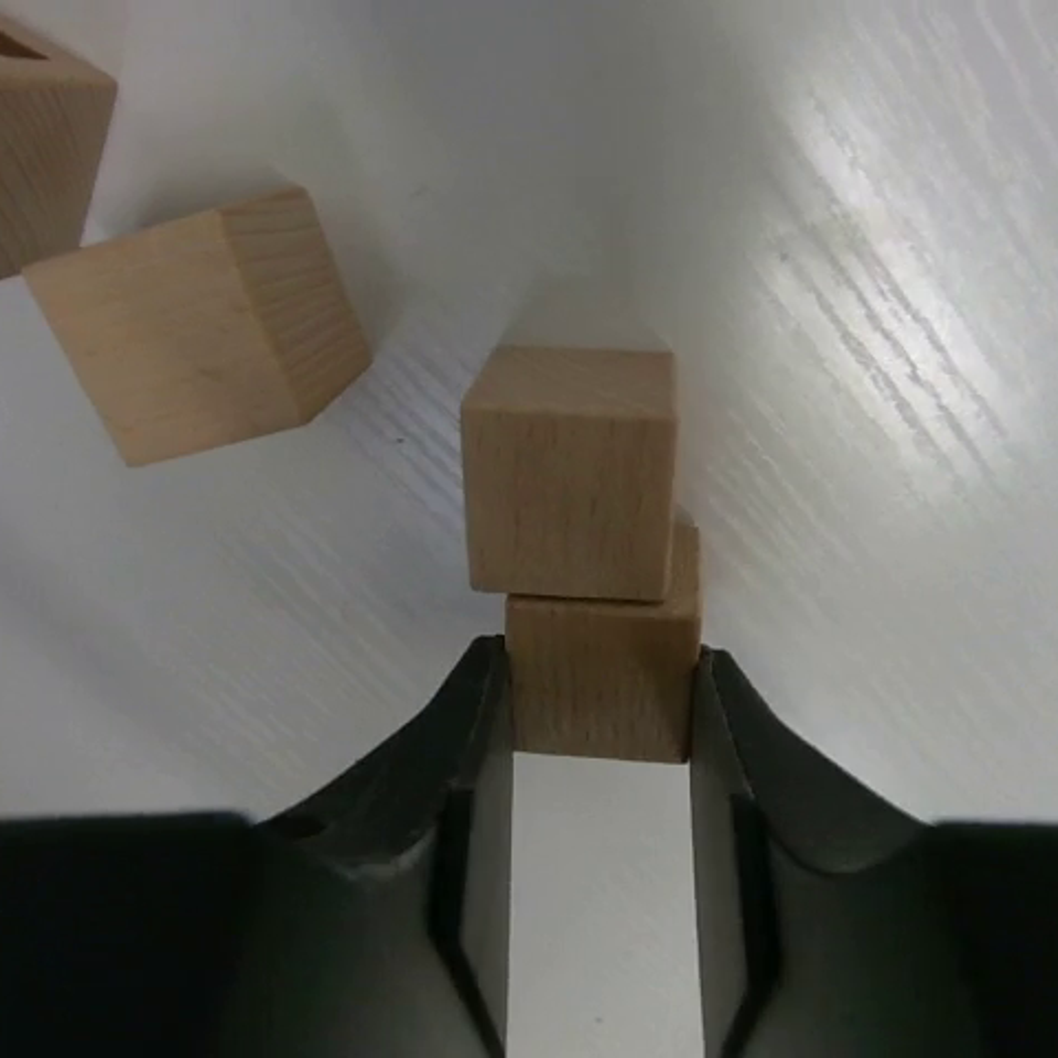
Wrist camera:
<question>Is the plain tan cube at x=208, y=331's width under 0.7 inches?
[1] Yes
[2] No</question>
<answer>2</answer>
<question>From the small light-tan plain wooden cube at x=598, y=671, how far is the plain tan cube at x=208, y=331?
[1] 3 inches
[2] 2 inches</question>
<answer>1</answer>
